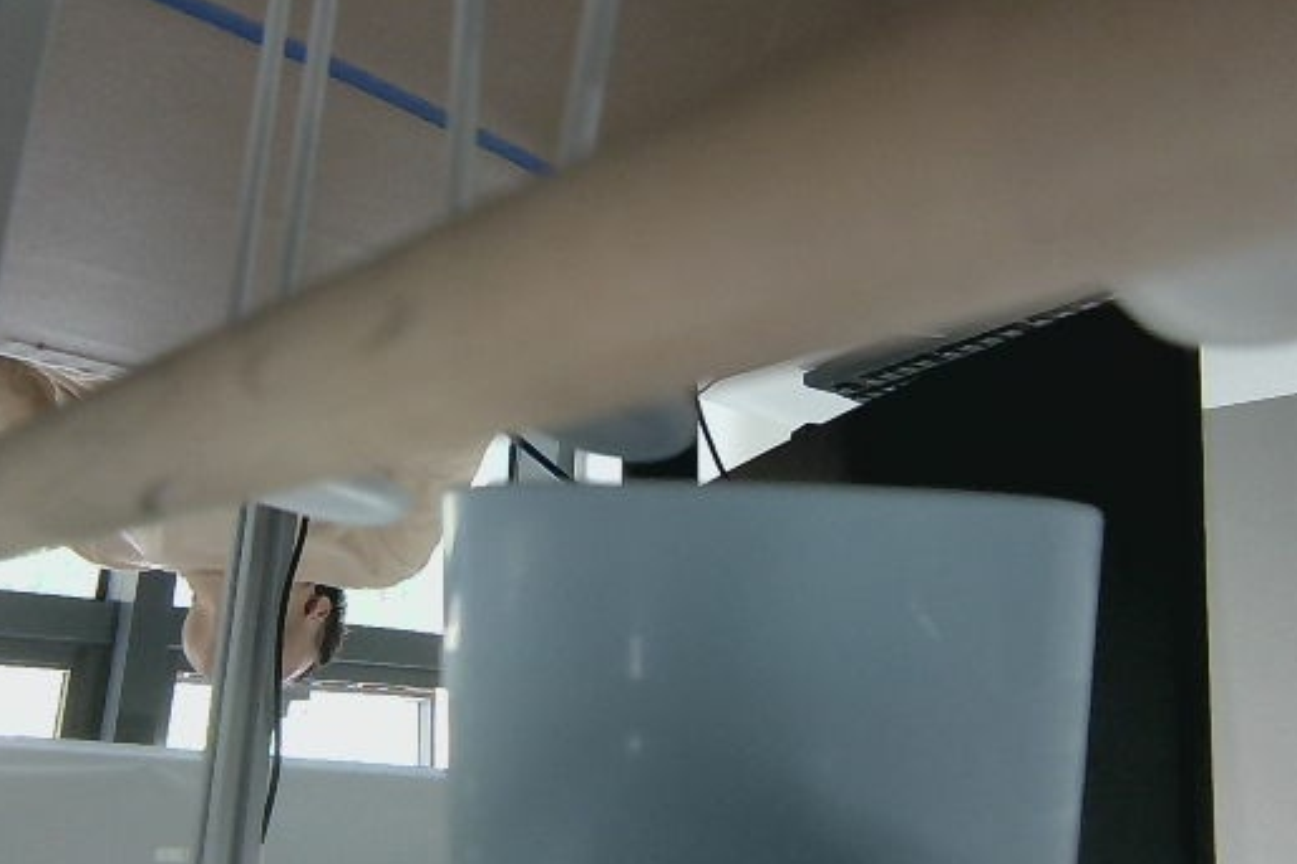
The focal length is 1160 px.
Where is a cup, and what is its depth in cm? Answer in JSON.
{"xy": [771, 721], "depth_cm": 8.7}
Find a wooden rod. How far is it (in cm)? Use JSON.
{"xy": [1192, 79], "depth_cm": 6.0}
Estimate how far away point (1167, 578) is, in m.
0.38
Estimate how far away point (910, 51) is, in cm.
6.1
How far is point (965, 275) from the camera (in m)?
0.06
